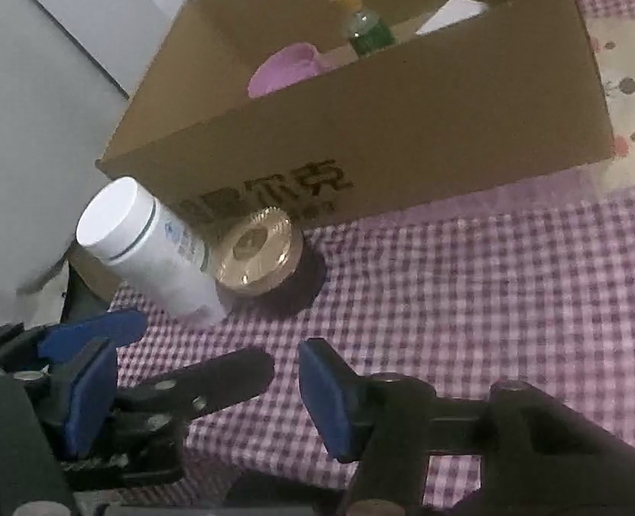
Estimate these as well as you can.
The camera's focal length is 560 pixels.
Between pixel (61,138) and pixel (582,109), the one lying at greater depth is pixel (61,138).
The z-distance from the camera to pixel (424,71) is 258 mm.
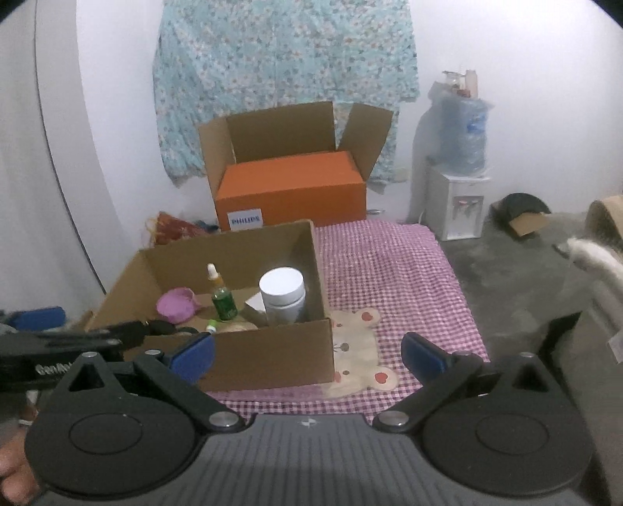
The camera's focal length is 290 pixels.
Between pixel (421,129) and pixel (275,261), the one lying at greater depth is pixel (421,129).
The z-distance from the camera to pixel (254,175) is 845 mm.
